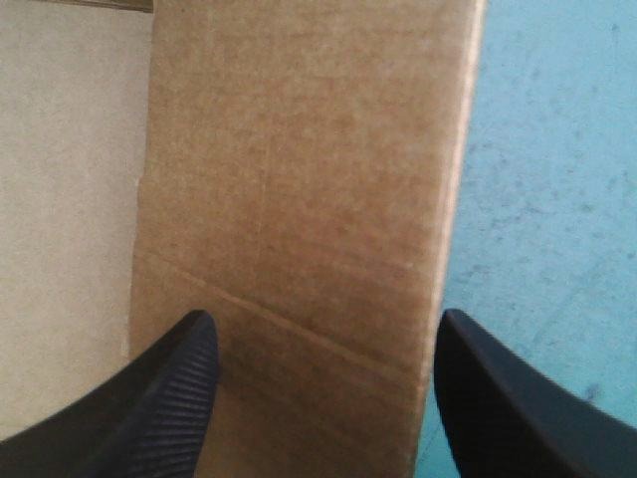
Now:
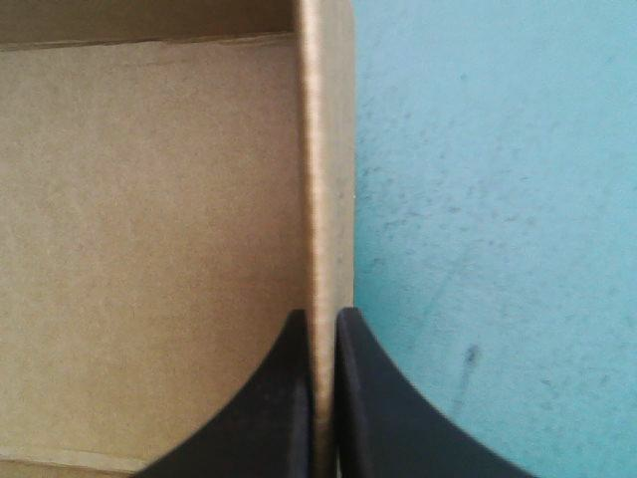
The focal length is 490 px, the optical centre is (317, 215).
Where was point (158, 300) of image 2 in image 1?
hidden
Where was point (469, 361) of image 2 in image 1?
hidden
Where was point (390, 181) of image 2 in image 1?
[504, 164]
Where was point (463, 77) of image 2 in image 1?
[617, 25]
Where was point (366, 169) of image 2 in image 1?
[473, 145]
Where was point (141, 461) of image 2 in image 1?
out of view
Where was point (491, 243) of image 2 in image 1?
[631, 255]
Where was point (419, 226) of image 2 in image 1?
[538, 227]
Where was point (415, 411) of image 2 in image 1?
on the gripper
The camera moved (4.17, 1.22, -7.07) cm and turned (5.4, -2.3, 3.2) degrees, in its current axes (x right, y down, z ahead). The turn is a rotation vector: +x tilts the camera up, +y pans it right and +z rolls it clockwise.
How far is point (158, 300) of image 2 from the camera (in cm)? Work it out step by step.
Same point in image 1: hidden, so can't triangulate
Depth ≈ 19.8 cm
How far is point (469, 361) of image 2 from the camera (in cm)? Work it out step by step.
Same point in image 1: hidden, so can't triangulate
Depth ≈ 26.0 cm
